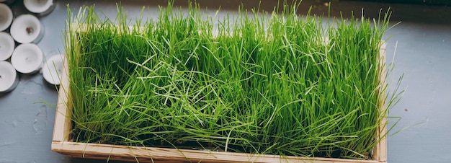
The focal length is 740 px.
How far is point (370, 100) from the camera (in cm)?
77.0
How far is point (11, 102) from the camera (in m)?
0.87
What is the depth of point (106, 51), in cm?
78.4
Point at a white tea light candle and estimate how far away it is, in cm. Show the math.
Position in the image: (27, 29)
Endpoints: (11, 27), (43, 31)
Size in pixels = √((43 - 11)² + (31 - 27)²) = 32 px
Actual size ≈ 3.9 cm
Depth = focal length · actual size / size in pixels = 740 · 3.9 / 32 = 90.2 cm
